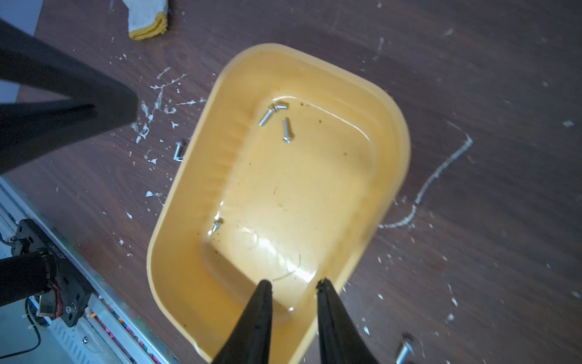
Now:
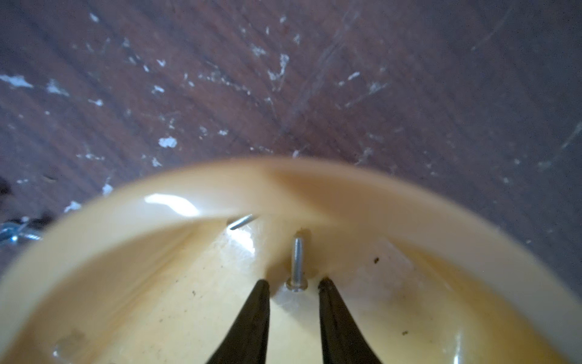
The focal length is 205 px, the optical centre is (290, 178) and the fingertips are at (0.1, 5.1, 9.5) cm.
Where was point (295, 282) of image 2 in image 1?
[286, 137]
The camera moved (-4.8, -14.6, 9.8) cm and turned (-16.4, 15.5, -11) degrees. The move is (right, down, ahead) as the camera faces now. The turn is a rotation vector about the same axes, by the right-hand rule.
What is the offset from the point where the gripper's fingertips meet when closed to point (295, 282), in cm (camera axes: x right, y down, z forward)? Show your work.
In image 1: (286, 137)
Lens distortion: small
With the camera's turn undone = (286, 137) rotated by (16.4, -15.5, 11) degrees = (241, 61)
Shift in y = 61 - 282 = -221 px
Pixels from centre = 61 - 178 = -117 px
Depth = (focal length * move down - pixels from centre * move ahead) / shift = (205 * (-14.6) - (-117) * 9.8) / (-221) = (-2993 - (-1146.6)) / (-221) = -1846.4 / (-221) = 8.4 cm
Right of the camera ~ 0.2 cm
Down from the camera ~ 3.9 cm
From the fingertips = (right, down, depth) - fingertips = (0.2, 3.9, 8.4) - (0.1, 5.1, 9.5) = (0.1, -1.2, -1.1) cm
Would the fingertips close on that exact spot? maybe
